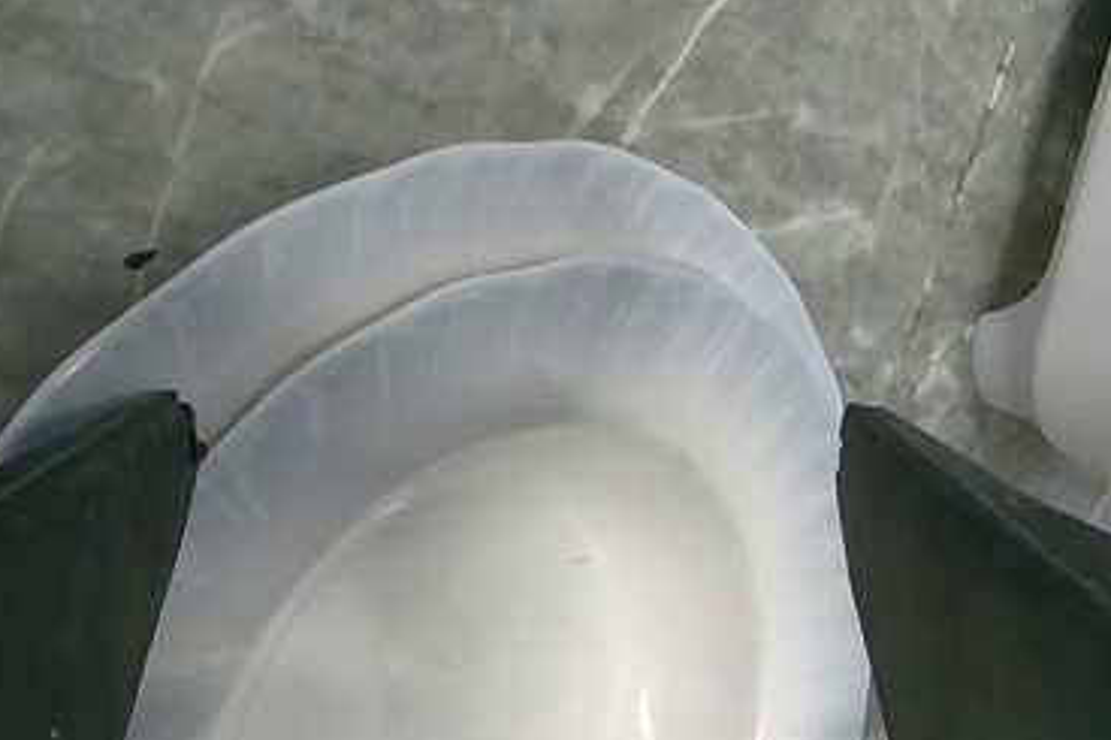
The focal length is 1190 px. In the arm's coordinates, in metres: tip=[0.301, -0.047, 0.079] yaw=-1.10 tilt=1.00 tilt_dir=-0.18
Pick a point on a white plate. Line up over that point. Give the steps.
White plate: at (502, 699)
Spot straight below the gripper: (378, 385)
Gap right in the picture: about 0.043 m
Gap up in the picture: about -0.074 m
Picture right, in the arm's axes = (cos(yaw), sin(yaw)) = (cos(-1.10), sin(-1.10)) = (0.454, -0.891)
Picture up, in the arm's axes = (-sin(yaw), cos(yaw)) = (0.891, 0.454)
Move = gap right * picture right + gap up * picture up = 0.043 * (0.454, -0.891) + (-0.074) * (0.891, 0.454) = (-0.046, -0.072) m
New position = tip + move = (0.301, -0.047) + (-0.046, -0.072) = (0.255, -0.119) m
Length of the move = sqrt((-0.046)^2 + (-0.072)^2) = 0.085 m
Lined up before the move (within 0.02 m)? 0.085 >= 0.02, so no
